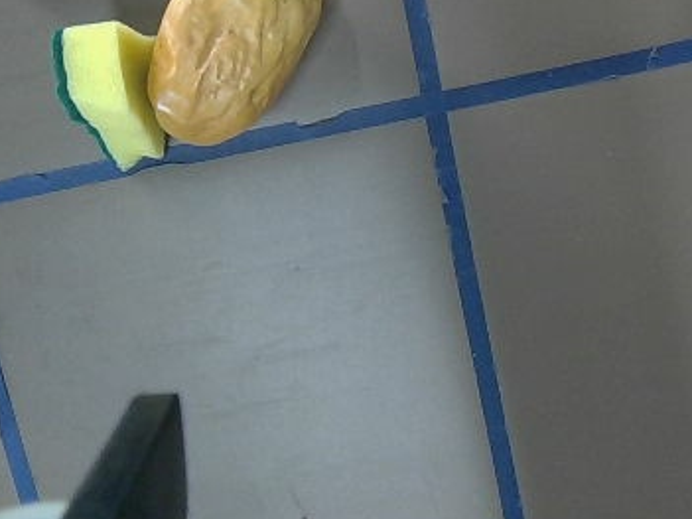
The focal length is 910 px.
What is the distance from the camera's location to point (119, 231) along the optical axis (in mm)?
440

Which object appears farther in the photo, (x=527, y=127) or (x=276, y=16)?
(x=527, y=127)

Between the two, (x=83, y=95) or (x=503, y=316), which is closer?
(x=83, y=95)

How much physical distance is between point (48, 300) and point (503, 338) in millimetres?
219

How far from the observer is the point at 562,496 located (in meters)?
0.436

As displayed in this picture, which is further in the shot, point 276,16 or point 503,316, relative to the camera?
point 503,316

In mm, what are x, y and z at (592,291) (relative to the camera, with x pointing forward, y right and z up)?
(421, 115, -15)

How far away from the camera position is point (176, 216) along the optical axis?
17.16 inches

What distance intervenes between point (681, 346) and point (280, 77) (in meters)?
0.220

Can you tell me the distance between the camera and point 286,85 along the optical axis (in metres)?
0.419

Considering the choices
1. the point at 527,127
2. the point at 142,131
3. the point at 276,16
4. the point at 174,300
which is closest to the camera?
the point at 276,16

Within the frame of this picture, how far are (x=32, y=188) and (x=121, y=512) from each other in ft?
1.172

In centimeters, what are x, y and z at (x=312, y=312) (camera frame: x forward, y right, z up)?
(43.6, -1.6, -2.5)

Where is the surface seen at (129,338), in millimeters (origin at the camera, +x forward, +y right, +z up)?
(448, -104, -38)

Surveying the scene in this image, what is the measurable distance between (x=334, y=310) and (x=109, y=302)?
0.109 meters

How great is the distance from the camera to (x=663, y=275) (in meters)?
0.416

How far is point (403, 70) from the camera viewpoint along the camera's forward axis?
412 mm

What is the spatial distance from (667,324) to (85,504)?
35.7 cm

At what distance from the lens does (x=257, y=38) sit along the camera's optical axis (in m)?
0.362

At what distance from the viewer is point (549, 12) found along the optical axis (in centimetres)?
40.1

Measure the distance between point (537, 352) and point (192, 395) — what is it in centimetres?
16.7

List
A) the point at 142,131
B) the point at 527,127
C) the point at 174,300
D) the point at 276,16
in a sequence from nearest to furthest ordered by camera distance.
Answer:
the point at 276,16 → the point at 142,131 → the point at 527,127 → the point at 174,300

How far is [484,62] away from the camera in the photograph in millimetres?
408
